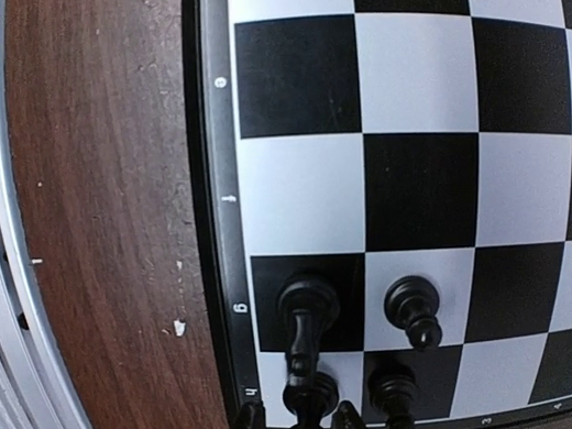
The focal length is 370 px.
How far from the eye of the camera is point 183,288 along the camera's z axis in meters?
0.125

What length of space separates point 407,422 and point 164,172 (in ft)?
0.352

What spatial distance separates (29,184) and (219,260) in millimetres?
90

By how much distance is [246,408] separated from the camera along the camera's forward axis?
3.36 inches

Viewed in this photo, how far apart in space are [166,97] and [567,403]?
0.602 feet

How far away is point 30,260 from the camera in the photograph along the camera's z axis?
0.435ft

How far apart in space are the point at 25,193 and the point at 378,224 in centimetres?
13.4

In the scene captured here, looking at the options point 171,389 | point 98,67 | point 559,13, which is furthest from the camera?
point 171,389

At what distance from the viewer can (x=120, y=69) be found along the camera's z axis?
0.111 metres

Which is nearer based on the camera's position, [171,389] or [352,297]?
[352,297]

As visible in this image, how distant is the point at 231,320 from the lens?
10.7cm

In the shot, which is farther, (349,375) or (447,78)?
(349,375)

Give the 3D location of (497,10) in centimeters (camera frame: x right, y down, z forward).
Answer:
(5.7, -5.5, 7.9)

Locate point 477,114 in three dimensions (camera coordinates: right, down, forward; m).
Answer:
(0.050, -0.026, 0.087)

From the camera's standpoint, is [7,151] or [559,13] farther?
[7,151]

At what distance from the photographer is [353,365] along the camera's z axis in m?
0.106

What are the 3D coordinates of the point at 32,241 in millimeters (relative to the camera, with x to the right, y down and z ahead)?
(-105, 11, 130)

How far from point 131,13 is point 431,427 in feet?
0.578

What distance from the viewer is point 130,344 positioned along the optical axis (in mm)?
134

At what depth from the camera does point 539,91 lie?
0.083m

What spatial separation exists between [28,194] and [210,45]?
0.322ft

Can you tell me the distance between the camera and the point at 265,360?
0.359ft

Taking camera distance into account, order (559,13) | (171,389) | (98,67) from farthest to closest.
(171,389)
(98,67)
(559,13)
